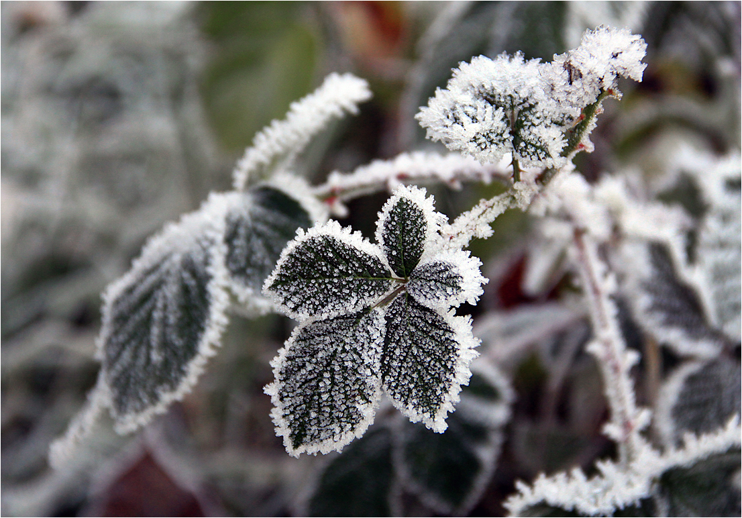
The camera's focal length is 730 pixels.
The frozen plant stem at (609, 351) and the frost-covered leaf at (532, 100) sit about 9 centimetres from each other.
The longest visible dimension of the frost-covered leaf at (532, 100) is 5 centimetres.
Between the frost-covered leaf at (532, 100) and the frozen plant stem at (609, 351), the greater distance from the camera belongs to the frozen plant stem.
